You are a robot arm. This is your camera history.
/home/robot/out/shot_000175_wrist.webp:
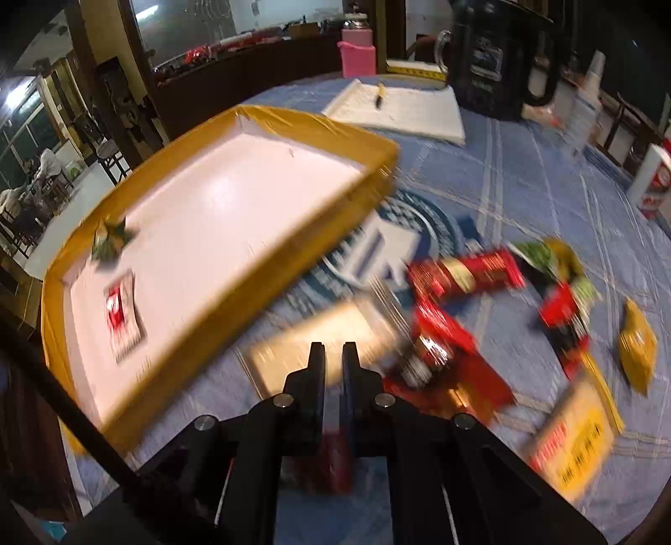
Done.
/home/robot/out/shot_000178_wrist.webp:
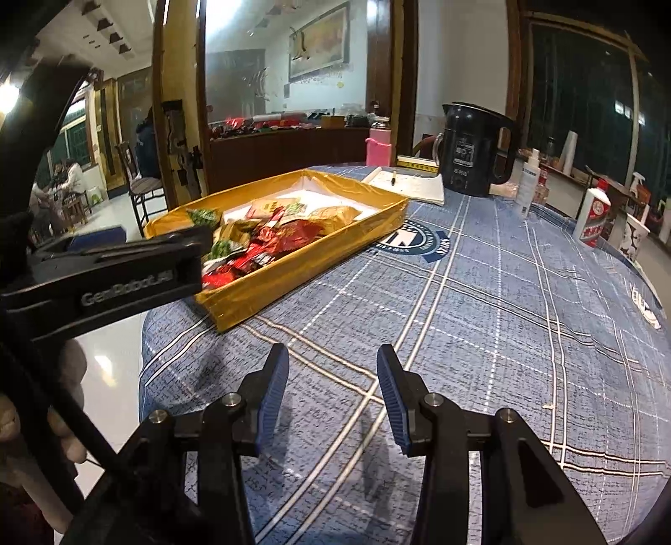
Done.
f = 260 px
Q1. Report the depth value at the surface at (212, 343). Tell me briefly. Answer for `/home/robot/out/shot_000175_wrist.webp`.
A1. About 0.127 meters from the camera.

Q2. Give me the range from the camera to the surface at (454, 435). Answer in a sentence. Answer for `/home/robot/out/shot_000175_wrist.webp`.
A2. I'd say 0.061 meters.

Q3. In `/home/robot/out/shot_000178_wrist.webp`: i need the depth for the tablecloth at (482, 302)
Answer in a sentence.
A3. I'd estimate 0.237 meters.

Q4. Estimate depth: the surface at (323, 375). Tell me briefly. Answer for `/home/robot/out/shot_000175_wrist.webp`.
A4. About 0.096 meters.

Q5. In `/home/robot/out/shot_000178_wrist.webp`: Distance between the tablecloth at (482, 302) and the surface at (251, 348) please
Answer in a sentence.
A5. I'd say 0.225 meters.

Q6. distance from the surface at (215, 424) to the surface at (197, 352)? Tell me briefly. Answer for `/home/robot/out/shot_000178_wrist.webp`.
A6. Just about 0.138 meters.

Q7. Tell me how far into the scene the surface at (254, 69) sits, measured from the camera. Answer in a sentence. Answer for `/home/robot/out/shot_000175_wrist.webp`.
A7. It's roughly 0.855 meters from the lens.

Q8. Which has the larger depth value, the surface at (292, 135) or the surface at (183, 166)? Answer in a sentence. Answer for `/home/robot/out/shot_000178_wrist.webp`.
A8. The surface at (292, 135) is farther.

